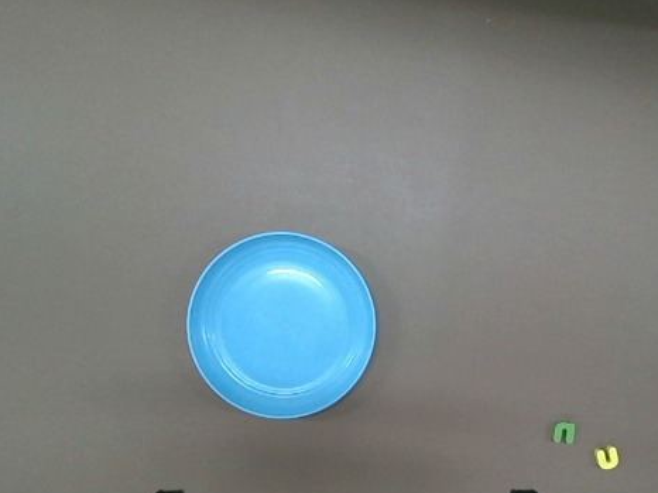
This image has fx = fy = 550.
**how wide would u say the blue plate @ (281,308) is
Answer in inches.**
7.8 in

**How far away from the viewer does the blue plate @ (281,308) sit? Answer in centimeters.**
59.5 cm

